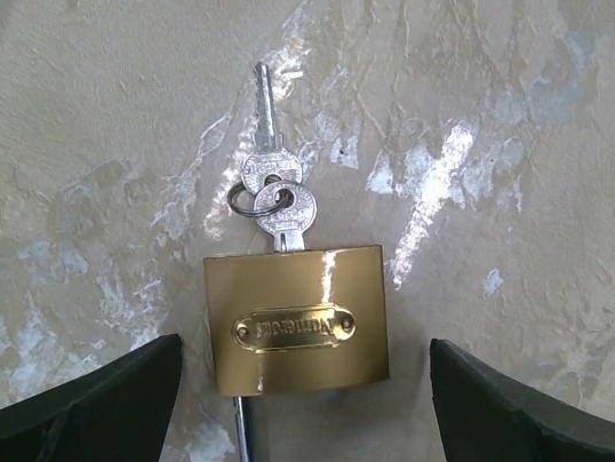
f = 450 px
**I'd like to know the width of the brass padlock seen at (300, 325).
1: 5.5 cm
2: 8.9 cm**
1

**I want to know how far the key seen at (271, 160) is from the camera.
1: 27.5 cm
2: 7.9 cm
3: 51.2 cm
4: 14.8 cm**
4

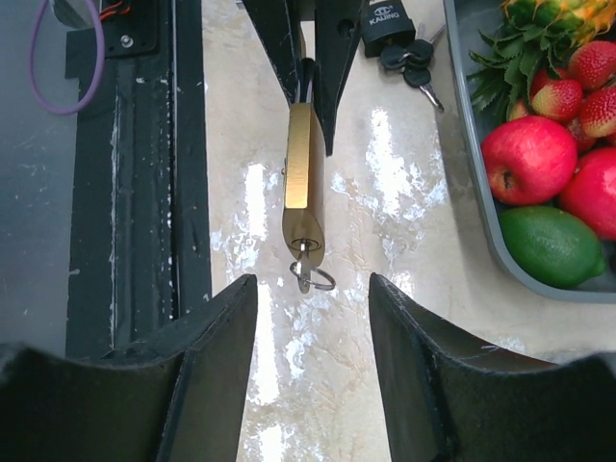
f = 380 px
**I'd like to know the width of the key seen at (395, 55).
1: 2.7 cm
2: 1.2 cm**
1

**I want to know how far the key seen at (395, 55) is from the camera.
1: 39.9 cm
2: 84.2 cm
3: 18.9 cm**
1

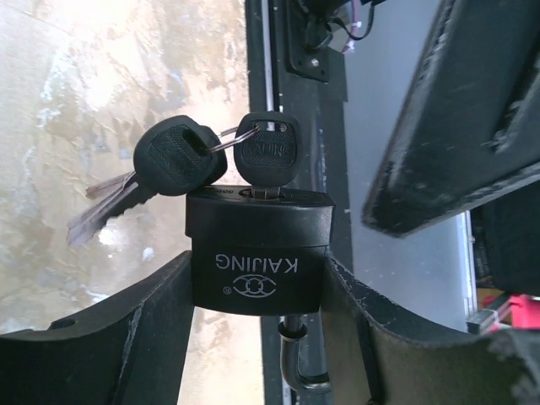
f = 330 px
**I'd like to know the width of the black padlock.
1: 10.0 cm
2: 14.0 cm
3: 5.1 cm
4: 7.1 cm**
3

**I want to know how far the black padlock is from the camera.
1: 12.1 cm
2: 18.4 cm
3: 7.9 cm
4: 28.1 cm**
1

